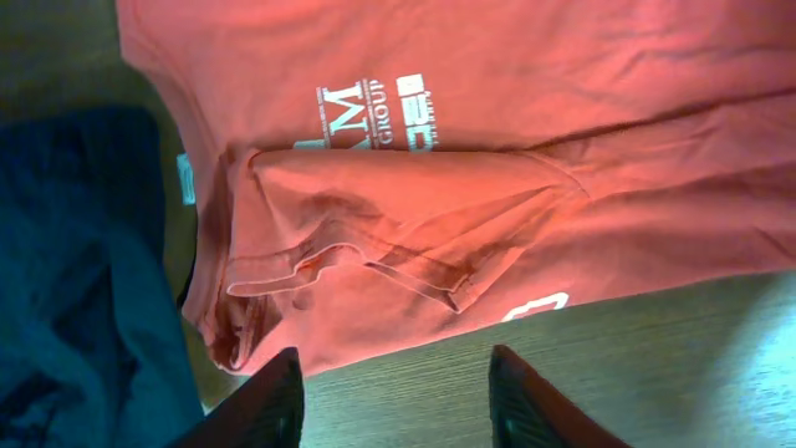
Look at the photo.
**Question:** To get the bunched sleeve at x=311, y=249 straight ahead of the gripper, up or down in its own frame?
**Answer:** down

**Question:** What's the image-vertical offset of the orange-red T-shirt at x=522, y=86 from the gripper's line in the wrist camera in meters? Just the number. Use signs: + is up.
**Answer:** 0.041

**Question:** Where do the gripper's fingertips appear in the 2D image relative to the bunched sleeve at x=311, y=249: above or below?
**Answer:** below

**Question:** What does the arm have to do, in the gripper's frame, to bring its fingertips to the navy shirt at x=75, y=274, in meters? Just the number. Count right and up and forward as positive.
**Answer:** (-0.175, -0.048, 0.112)

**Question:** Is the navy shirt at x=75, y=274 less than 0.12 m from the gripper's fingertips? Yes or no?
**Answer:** no

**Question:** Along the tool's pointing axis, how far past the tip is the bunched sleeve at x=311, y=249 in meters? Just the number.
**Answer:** 0.129

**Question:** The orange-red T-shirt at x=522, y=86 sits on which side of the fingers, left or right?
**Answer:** right

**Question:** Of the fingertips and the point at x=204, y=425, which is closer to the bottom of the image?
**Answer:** the point at x=204, y=425

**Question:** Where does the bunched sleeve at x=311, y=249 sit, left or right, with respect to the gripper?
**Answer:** left

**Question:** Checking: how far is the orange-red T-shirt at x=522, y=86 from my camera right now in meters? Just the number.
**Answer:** 0.239

